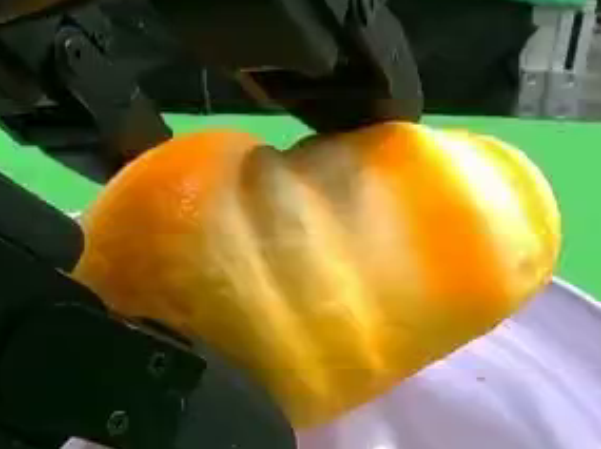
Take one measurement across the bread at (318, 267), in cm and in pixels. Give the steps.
Actual size ≈ 4.8 cm
Endpoints: (311, 138), (327, 422)
Apparent size = √((327 − 311)² + (422 − 138)²) = 284 px
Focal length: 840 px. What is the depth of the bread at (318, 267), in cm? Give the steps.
Distance from the camera = focal length × actual size / apparent size = 840 × 4.8 / 284 = 14.2 cm
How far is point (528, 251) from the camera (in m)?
0.140
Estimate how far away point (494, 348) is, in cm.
23.5
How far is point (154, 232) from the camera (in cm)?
13.2
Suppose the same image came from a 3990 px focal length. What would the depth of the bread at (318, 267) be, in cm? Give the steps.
Distance from the camera = focal length × actual size / apparent size = 3990 × 4.8 / 284 = 67.4 cm
